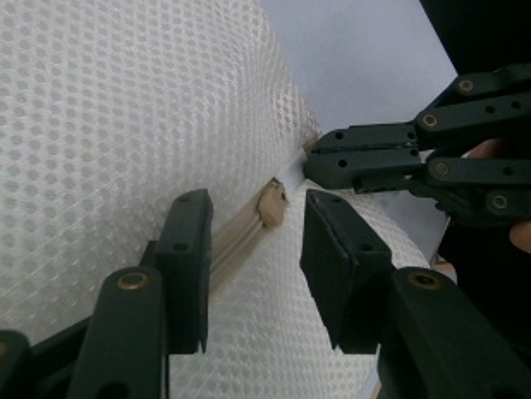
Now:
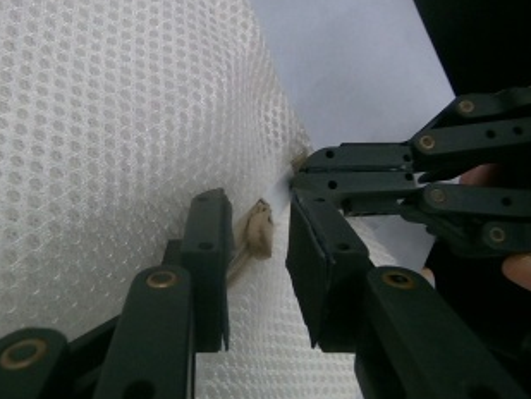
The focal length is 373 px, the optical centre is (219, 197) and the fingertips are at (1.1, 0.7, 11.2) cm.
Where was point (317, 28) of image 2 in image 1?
[323, 22]
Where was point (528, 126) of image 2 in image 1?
[526, 100]
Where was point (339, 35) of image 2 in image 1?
[344, 28]
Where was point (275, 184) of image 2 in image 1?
[288, 166]
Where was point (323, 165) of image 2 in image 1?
[333, 146]
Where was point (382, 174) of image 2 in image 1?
[388, 151]
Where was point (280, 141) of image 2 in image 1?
[292, 126]
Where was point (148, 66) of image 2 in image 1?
[163, 63]
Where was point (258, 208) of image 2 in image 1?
[270, 186]
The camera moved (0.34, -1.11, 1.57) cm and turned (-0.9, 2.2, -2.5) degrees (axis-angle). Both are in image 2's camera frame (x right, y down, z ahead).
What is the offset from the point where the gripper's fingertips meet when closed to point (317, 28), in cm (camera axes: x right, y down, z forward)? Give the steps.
In image 1: (323, 22)
Lens distortion: small
Corrected for the turn = (323, 22) rotated by (0.9, -2.2, 2.5) degrees = (316, 21)
Shift in y = 21 - 28 = -7 px, too small to triangulate
Depth by eye: about 20.3 cm
Right of the camera = (x - centre x) * depth / focal length = (317 - 219) * 20.3 / 373 = 5.3 cm
Down from the camera = (y - centre y) * depth / focal length = (28 - 197) * 20.3 / 373 = -9.2 cm
From the fingertips = (right, down, depth) - fingertips = (5.3, -9.2, 20.3) - (1.1, 0.7, 11.2) = (4.2, -9.9, 9.1) cm
Between the fingers? no
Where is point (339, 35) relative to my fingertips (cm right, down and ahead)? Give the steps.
In image 1: (344, 28)
Lens distortion: small
Corrected for the turn = (344, 28) rotated by (0.9, -2.2, 2.5) degrees = (336, 28)
Shift in y = 28 - 35 = -7 px, too small to triangulate
Depth by eye: about 21.3 cm
Right of the camera = (x - centre x) * depth / focal length = (339 - 219) * 21.3 / 373 = 6.9 cm
Down from the camera = (y - centre y) * depth / focal length = (35 - 197) * 21.3 / 373 = -9.3 cm
From the fingertips = (right, down, depth) - fingertips = (6.9, -9.3, 21.3) - (1.1, 0.7, 11.2) = (5.8, -10.0, 10.1) cm
Between the fingers? no
